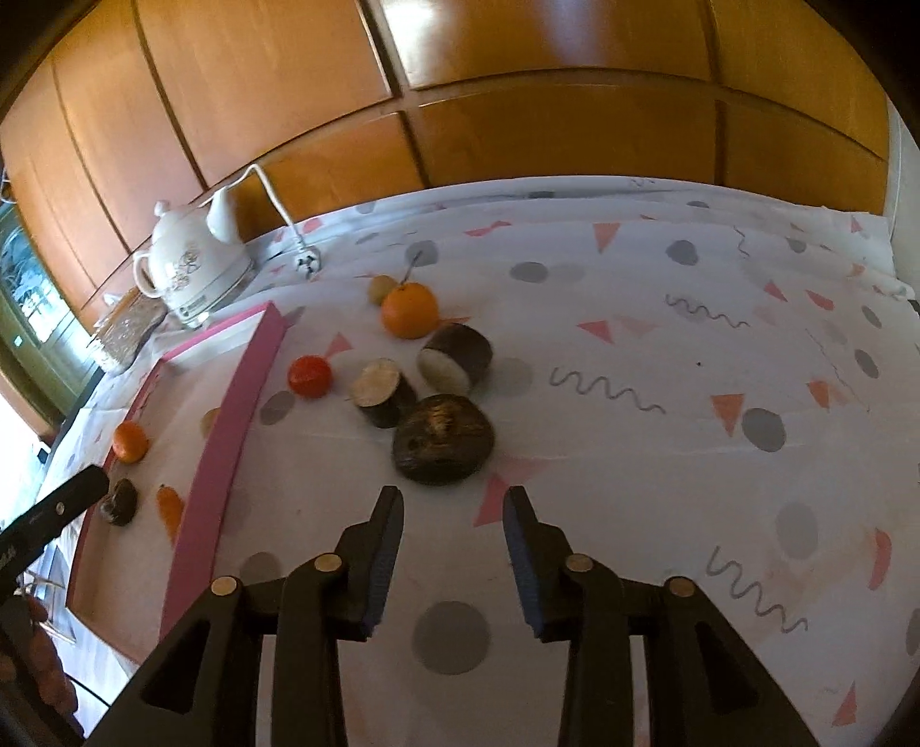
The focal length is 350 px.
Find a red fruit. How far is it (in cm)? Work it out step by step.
Position in the image: (308, 374)
Edge pixels: (310, 355), (310, 398)
Apparent span = 398 - 355 = 43 px
Actual span ≈ 2.8 cm
Depth = focal length × actual span / apparent span = 350 × 2.8 / 43 = 22.8 cm
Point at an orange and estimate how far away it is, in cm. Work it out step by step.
Position in the image: (410, 315)
Edge pixels: (380, 310), (438, 310)
Apparent span = 438 - 380 = 58 px
Actual span ≈ 3.9 cm
Depth = focal length × actual span / apparent span = 350 × 3.9 / 58 = 23.5 cm
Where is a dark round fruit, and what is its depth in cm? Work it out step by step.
Position in the image: (445, 436)
Edge pixels: (406, 477), (477, 406)
Apparent span = √((477 - 406)² + (477 - 406)²) = 100 px
Actual span ≈ 4.6 cm
Depth = focal length × actual span / apparent span = 350 × 4.6 / 100 = 16.1 cm
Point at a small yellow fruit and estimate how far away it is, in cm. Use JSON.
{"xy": [381, 284], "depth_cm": 26.7}
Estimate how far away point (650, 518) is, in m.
0.129
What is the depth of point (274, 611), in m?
0.062
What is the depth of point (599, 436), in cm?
16.2
